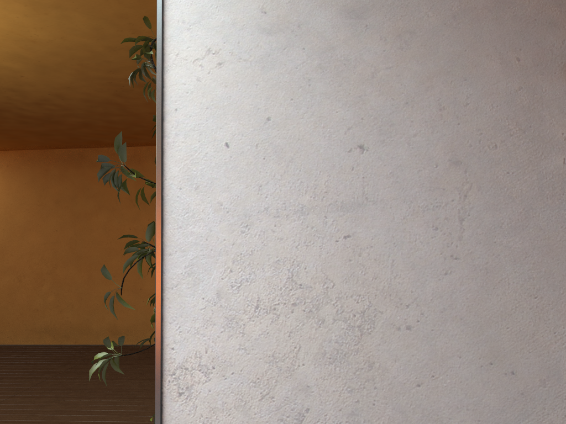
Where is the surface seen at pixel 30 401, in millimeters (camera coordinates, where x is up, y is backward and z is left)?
(-1775, -4582, 2364)

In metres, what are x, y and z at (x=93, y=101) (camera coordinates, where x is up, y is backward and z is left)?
(1.18, -5.22, 2.02)

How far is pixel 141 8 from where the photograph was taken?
3.22 metres

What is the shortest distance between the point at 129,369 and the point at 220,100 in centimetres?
500

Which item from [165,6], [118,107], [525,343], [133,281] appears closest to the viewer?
[525,343]

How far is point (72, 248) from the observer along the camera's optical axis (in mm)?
7504

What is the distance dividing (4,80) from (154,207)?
3.20 meters

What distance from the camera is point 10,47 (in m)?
3.81

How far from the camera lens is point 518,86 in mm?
1527

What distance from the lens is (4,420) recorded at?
4.07 m

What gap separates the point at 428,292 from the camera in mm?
1503

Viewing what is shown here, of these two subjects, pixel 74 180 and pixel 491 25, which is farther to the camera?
pixel 74 180

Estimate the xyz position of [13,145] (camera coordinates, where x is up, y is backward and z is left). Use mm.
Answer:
(996, -7329, 4029)

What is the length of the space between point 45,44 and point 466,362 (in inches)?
147

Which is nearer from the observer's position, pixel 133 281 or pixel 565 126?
pixel 565 126

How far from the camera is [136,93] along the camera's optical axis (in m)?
4.98

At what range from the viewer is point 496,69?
1.54 m

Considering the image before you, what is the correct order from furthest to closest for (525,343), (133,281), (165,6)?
(133,281)
(165,6)
(525,343)

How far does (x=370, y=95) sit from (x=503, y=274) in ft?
2.26

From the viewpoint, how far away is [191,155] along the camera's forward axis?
5.22ft

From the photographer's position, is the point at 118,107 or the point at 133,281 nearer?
the point at 118,107

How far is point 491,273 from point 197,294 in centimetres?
91

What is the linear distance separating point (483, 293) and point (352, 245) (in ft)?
1.37
